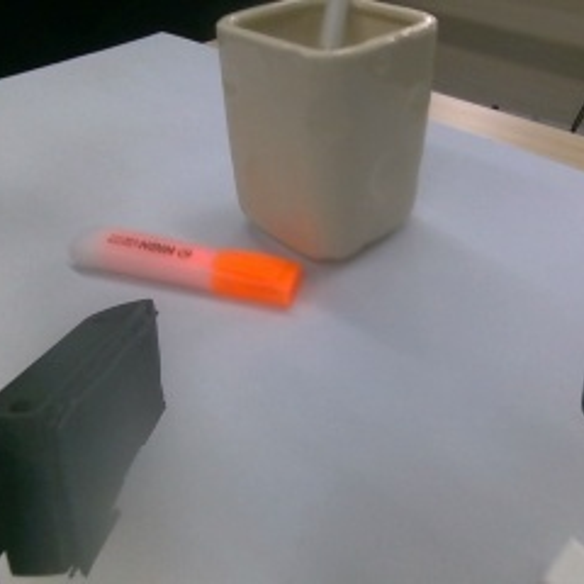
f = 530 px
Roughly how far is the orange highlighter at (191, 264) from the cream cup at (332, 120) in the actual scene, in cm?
9.7
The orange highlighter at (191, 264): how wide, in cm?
2.2
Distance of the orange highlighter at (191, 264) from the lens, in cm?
25.7
